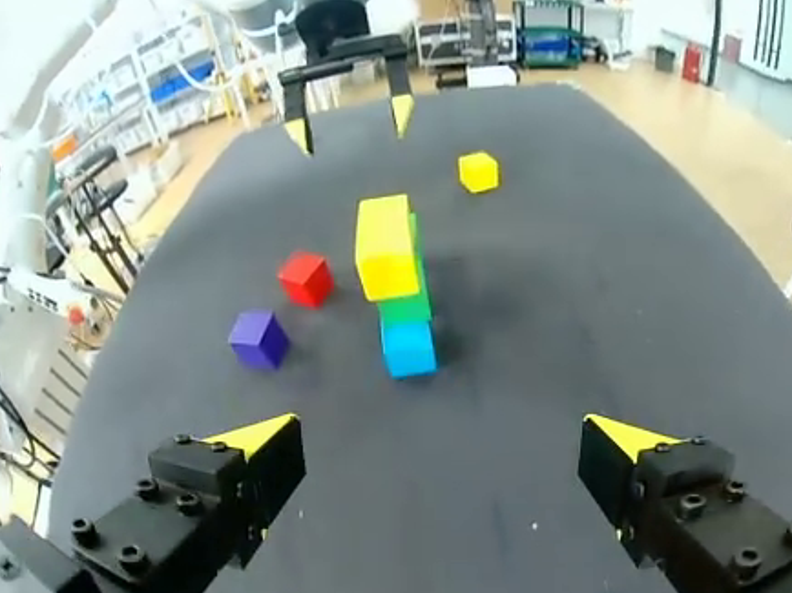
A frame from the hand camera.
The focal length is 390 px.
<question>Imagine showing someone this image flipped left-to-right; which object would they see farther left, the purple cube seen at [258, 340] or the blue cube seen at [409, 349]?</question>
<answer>the blue cube</answer>
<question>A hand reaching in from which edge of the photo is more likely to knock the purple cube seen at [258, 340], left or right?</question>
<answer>left</answer>
